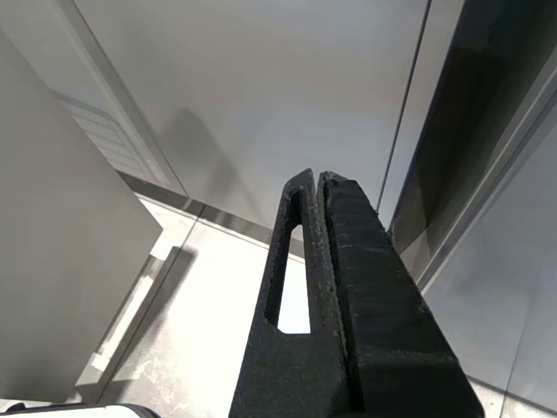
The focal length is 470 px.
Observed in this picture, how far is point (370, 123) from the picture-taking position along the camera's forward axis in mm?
402

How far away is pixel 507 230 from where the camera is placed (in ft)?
0.960

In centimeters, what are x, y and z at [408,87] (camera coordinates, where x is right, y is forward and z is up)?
(9.8, 34.8, 9.2)

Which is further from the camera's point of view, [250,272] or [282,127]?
[250,272]

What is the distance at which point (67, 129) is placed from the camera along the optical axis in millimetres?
501

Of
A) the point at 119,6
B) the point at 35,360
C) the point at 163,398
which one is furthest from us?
the point at 163,398

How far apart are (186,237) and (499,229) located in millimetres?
629

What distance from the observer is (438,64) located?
0.319 m

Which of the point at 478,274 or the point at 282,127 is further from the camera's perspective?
the point at 282,127

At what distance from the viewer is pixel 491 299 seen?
393mm

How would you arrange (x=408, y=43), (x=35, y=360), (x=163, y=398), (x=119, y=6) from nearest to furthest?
(x=408, y=43) < (x=119, y=6) < (x=35, y=360) < (x=163, y=398)

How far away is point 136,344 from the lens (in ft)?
2.614

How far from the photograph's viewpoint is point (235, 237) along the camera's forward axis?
0.826 m

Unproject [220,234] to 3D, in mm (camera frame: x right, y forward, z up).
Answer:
(-107, 828, -46)

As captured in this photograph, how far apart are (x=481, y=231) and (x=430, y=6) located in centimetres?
14.9

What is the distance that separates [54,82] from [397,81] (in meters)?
0.432

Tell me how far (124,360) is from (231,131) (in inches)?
19.48

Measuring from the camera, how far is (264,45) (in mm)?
363

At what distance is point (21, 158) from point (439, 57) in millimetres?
391

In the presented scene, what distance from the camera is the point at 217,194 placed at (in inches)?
27.66

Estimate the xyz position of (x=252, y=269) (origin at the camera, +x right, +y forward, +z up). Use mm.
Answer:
(-49, 811, -107)

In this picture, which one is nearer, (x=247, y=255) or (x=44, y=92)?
(x=44, y=92)

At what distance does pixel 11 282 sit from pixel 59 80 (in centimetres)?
24.2
